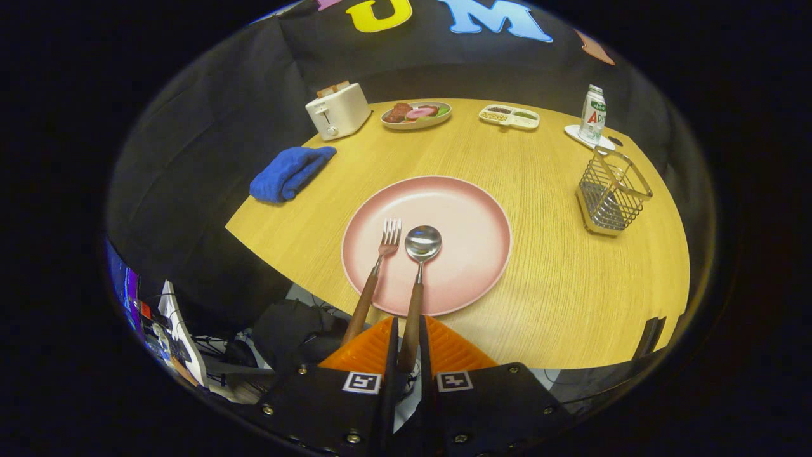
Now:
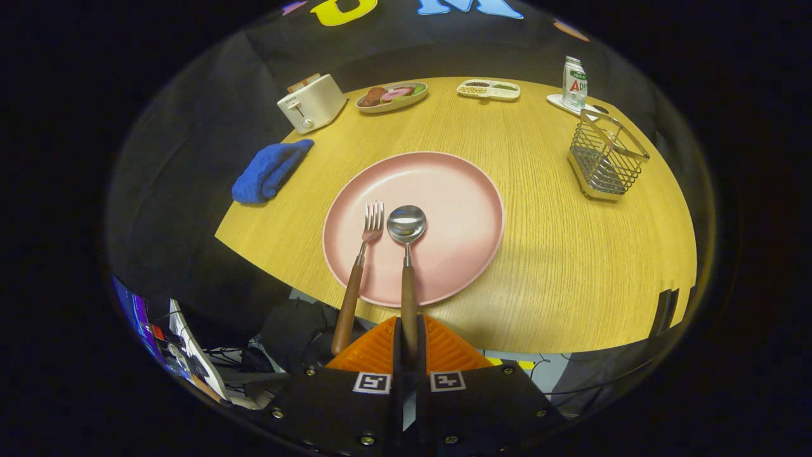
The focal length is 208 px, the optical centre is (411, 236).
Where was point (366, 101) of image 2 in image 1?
[391, 117]
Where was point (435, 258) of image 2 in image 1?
[444, 276]
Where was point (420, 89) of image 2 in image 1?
[444, 110]
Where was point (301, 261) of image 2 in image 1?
[315, 265]
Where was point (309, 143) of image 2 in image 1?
[332, 151]
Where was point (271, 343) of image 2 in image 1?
[261, 338]
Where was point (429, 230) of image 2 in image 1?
[442, 252]
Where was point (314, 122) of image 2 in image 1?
[338, 130]
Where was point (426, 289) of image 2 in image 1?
[432, 303]
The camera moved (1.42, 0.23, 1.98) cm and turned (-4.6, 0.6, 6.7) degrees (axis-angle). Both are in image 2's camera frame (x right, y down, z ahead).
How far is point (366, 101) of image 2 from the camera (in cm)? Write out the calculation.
Match in image 1: (391, 117)
Lens distortion: too large to triangulate
Depth ≈ 41.7 cm
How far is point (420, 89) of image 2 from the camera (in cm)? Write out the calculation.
Match in image 1: (444, 110)
Lens distortion: too large to triangulate
Depth ≈ 40.5 cm
